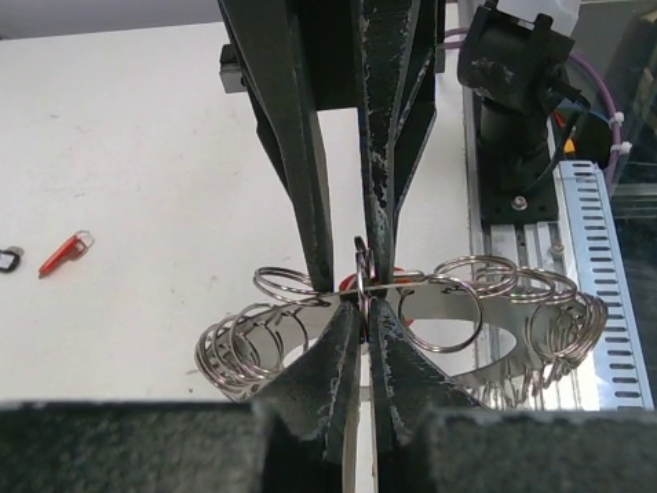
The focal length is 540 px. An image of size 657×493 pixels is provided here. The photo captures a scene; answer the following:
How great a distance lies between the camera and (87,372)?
48.3 centimetres

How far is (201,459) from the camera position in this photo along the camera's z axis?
3.9 cm

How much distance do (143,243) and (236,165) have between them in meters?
0.124

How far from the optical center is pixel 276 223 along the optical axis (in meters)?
0.534

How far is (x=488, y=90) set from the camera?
0.437 metres

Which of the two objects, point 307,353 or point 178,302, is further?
point 178,302

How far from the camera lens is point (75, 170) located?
0.628m

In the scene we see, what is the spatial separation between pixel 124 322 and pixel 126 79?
35.5 cm

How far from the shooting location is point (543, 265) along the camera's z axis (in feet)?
1.497

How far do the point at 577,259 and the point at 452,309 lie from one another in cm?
35.7

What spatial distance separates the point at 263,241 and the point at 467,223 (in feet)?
0.635

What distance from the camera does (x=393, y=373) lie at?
0.304 ft

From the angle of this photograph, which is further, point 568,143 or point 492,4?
point 568,143

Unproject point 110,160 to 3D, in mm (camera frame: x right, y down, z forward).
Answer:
(-245, -97, 626)

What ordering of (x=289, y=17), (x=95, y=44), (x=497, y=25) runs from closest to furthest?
1. (x=289, y=17)
2. (x=497, y=25)
3. (x=95, y=44)

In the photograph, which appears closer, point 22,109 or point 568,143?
point 568,143

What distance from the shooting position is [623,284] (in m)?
0.433

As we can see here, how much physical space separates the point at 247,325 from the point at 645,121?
1.702 feet

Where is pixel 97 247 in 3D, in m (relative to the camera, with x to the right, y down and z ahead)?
(-0.232, 0.001, 0.559)

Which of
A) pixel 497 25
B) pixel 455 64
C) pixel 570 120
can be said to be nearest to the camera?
pixel 497 25

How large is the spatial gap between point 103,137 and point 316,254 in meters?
0.585

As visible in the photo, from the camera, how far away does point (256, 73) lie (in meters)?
0.137

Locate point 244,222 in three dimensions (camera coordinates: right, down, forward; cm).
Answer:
(-8.2, -2.4, 54.2)
